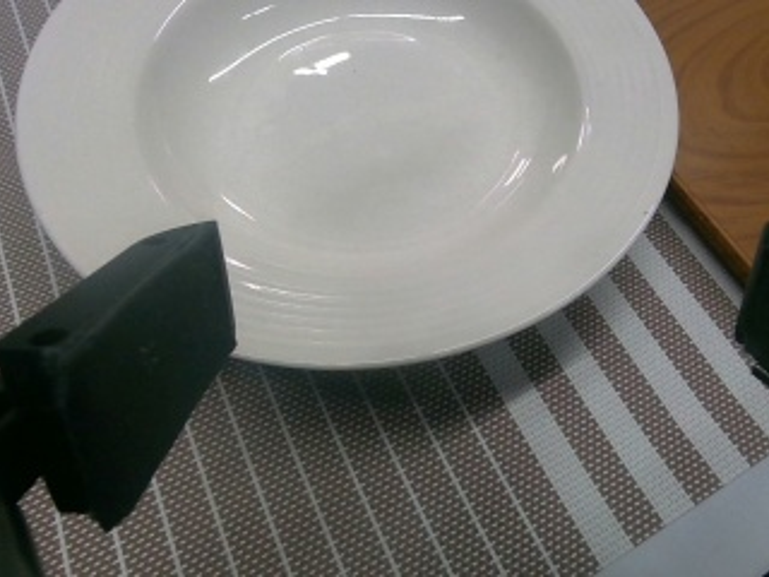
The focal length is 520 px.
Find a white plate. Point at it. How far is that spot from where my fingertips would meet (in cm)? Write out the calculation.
Where the fingertips would meet: pixel (475, 266), depth ≈ 10.8 cm
White plate: pixel (352, 169), depth ≈ 19.0 cm
Ahead = object depth − fingertip depth = 19.0 − 10.8 = 8.2 cm
Right of the fingertips ≈ -4.1 cm
Down from the fingertips ≈ -3.9 cm
Total distance = √(ahead² + right² + down²) = √(8.2² + (-4.1)² + (-3.9)²) = 10.0 cm
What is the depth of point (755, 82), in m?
0.23
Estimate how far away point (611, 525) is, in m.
0.15
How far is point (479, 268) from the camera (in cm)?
15.3
